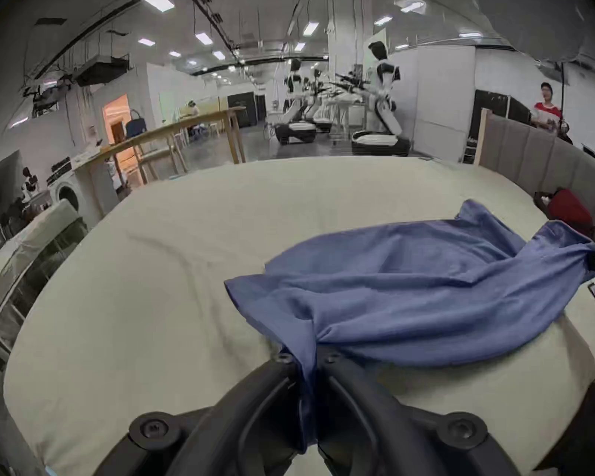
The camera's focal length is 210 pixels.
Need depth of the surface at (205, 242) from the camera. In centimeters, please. 43.3cm
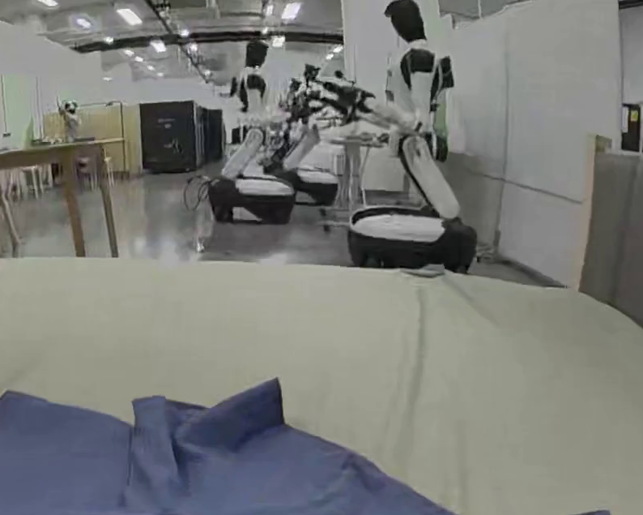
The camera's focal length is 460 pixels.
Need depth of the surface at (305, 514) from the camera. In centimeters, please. 31.2cm
